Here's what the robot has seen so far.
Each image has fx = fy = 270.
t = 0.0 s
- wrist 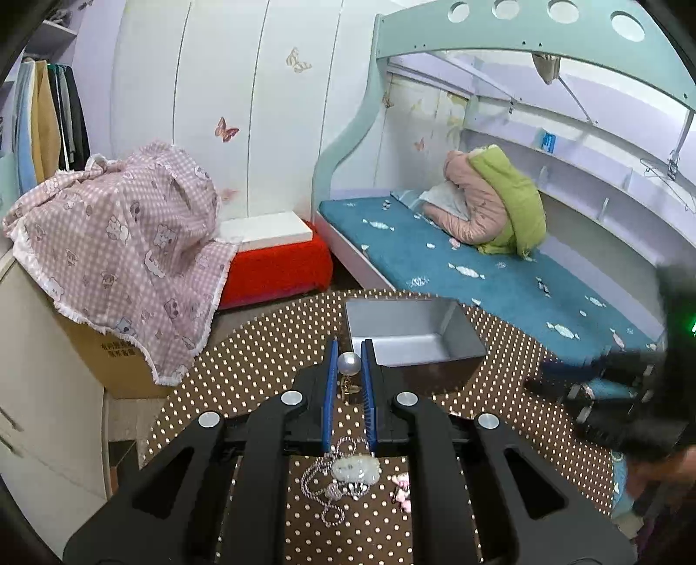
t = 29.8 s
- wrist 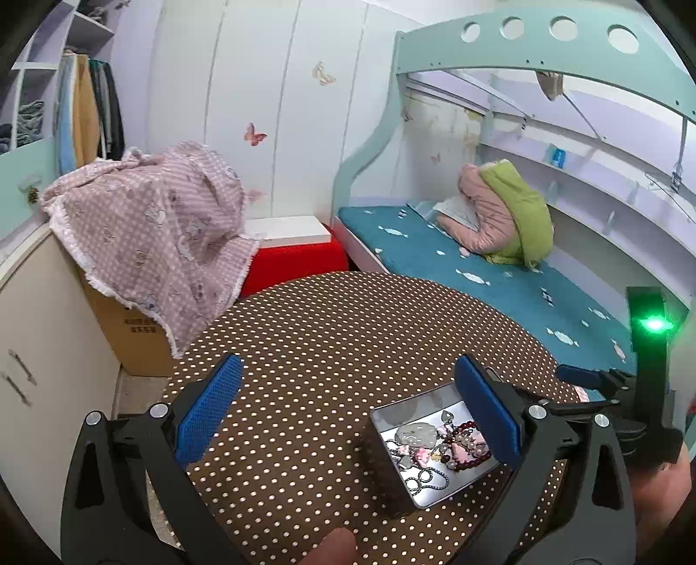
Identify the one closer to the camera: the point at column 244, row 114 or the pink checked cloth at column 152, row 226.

the pink checked cloth at column 152, row 226

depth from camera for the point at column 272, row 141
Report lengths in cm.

~127.7 centimetres

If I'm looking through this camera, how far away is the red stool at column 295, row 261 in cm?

~134.1 centimetres

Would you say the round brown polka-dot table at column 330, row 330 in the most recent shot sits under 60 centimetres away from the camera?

yep

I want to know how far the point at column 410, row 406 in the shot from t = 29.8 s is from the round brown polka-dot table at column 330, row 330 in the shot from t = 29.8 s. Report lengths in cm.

~17.0 centimetres

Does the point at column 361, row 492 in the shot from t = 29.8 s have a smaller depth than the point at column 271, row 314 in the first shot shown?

yep

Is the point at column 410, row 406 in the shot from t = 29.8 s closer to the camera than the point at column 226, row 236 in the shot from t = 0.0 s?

yep

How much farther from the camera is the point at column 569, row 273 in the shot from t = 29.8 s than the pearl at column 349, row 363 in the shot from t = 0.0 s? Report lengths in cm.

116.7 centimetres

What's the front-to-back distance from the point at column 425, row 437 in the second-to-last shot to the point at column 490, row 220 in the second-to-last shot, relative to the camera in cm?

~111.4 centimetres

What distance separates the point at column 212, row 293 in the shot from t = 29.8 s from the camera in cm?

~90.3 centimetres

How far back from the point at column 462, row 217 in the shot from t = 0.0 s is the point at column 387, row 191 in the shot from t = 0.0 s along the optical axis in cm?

~41.2 centimetres

